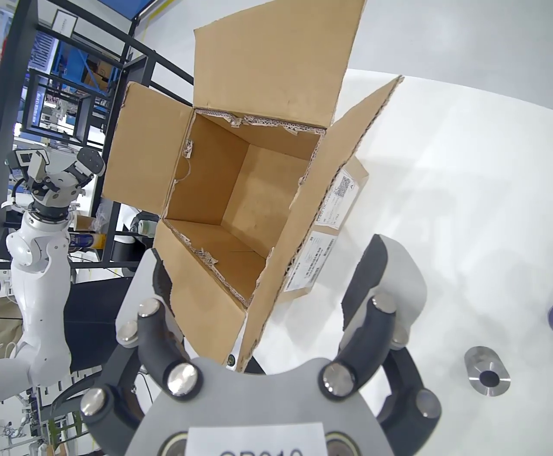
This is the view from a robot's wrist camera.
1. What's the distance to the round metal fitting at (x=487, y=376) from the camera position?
Approximately 20cm.
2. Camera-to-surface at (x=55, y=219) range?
Approximately 40cm.
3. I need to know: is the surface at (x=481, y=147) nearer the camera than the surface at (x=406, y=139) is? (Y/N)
Y.
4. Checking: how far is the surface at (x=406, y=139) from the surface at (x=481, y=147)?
Approximately 9cm.
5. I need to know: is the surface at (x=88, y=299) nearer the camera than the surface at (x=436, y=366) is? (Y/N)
N.
